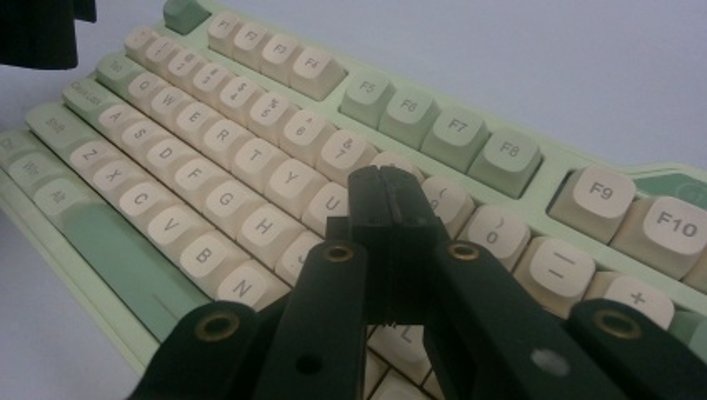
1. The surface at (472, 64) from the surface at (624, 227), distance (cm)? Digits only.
12.4
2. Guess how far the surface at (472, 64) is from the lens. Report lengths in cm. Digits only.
19.5
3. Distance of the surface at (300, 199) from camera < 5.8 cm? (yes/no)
no
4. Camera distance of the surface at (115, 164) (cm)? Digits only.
14.2
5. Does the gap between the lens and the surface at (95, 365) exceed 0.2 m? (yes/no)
no
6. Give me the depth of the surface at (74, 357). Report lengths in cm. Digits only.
13.3
